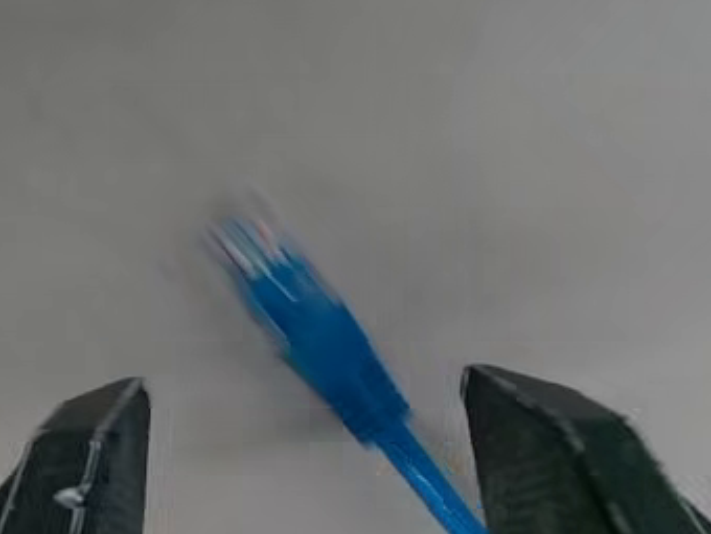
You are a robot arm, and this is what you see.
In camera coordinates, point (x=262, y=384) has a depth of 12.1cm.
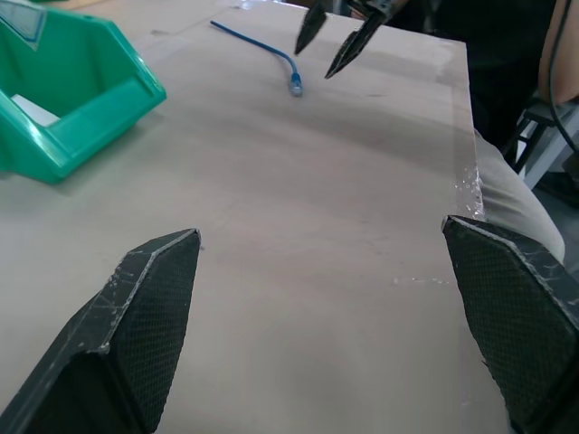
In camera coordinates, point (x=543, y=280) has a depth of 6.3cm.
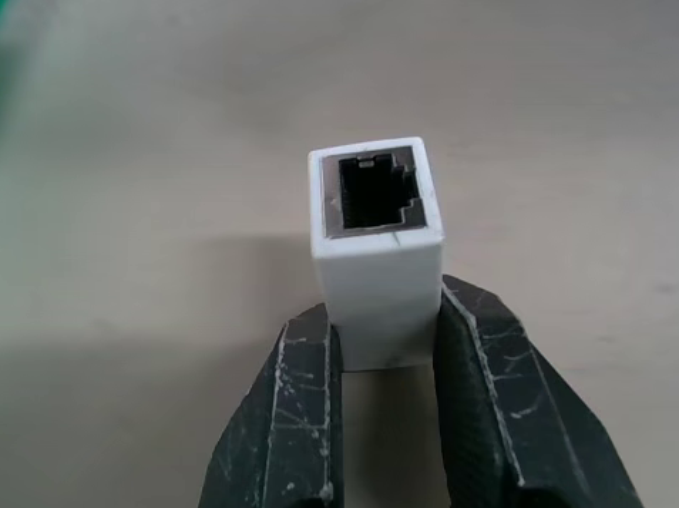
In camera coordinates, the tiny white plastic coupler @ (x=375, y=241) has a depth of 7.7cm.
